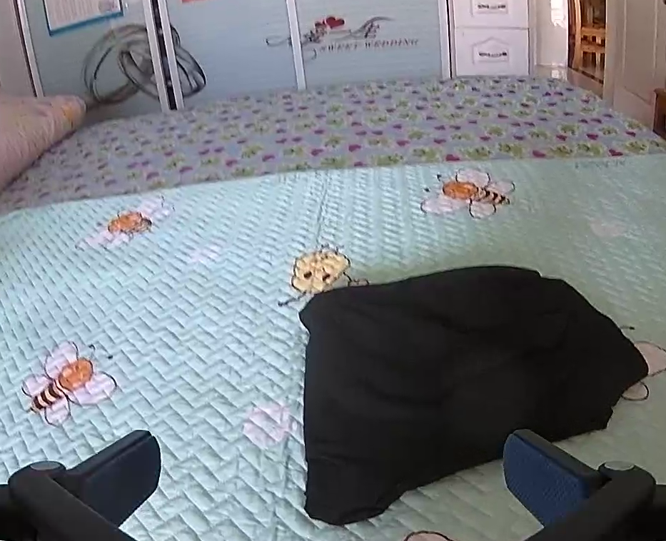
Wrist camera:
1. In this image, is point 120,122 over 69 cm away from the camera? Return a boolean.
True
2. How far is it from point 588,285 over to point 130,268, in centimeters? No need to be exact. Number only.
64
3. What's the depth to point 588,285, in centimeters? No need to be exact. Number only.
60
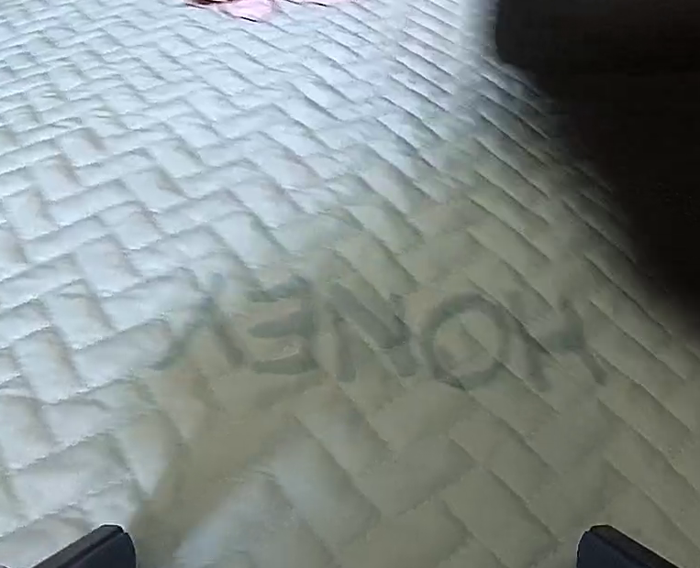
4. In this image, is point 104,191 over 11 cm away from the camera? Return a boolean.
True
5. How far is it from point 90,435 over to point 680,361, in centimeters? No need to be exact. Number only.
19
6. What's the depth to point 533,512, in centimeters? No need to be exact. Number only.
17
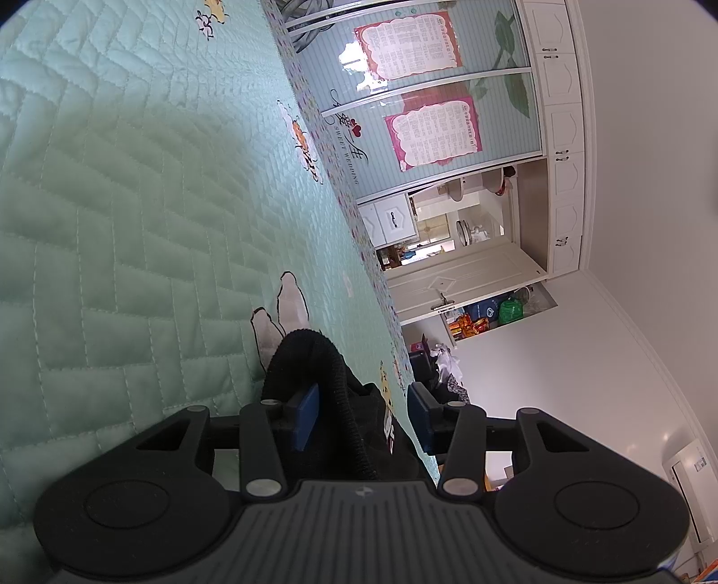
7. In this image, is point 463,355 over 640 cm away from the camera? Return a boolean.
False
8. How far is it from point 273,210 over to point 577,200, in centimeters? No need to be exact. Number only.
318
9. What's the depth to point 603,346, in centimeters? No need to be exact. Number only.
235
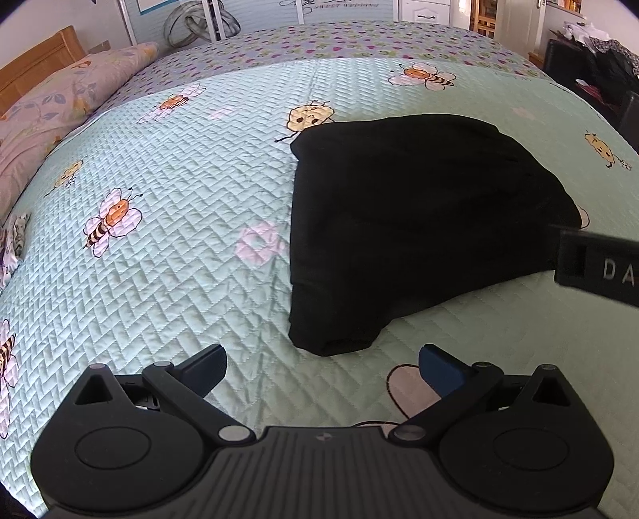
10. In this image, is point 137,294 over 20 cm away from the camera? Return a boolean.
True
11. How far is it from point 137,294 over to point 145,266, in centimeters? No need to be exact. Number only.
4
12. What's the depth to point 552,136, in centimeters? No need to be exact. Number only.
38
